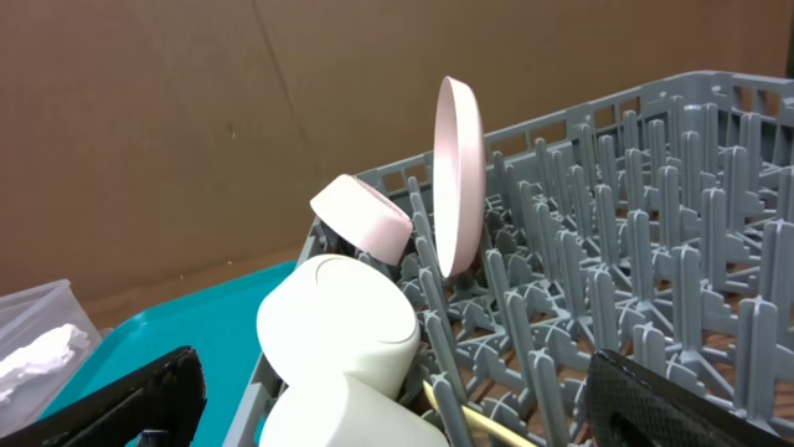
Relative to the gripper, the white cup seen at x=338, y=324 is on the left.
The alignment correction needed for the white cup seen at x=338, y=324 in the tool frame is 1.4 inches to the left and 3.6 inches down.
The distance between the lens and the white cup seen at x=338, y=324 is 9.9 inches.
